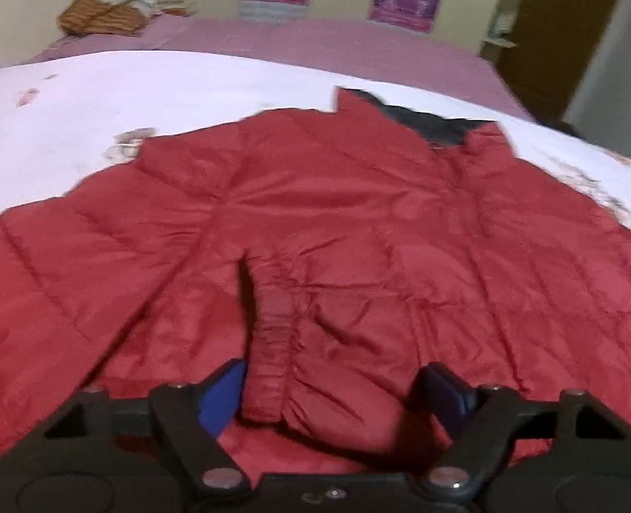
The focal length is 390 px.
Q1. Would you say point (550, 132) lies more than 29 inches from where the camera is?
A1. no

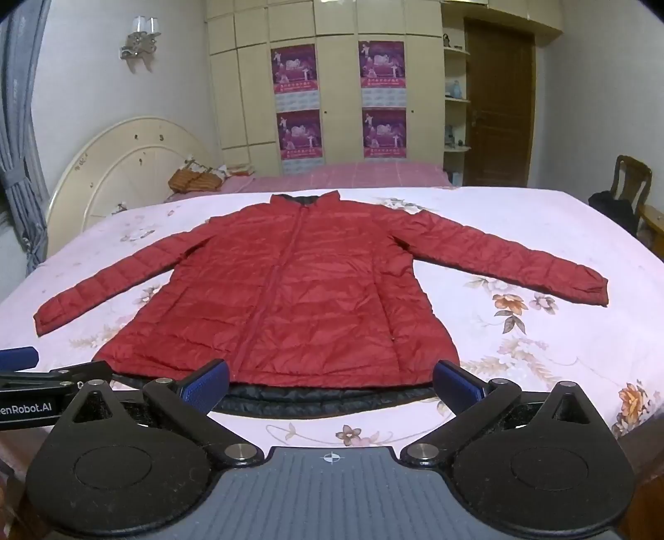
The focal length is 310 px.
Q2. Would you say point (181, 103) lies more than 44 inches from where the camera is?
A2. yes

